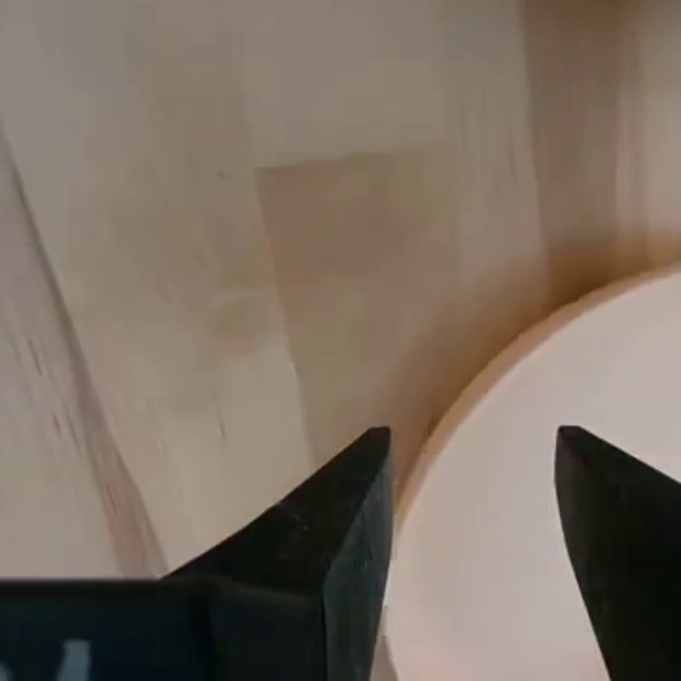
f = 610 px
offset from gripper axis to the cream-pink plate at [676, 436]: Right: 7.4 cm, then down: 4.6 cm
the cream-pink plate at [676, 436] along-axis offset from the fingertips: 8.6 cm
